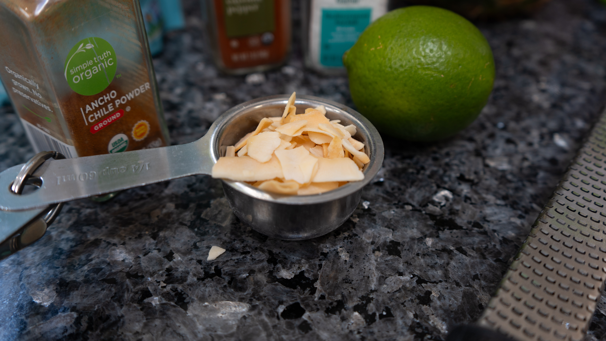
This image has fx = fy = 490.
the green lime how wide
I'd put it at 2.2 in.
Looking at the picture, what's the actual width of the simple truth organic label?
It's about 0.7 in across.
Guess how far the simple truth organic label is from the lens.
I'd say 6.7 in.
Please report the distance between the lens and the green lime.
7.6 in from the camera.
Please tell me the depth of the metal ring on handle as seen from the camera.
The depth is 6.2 in.
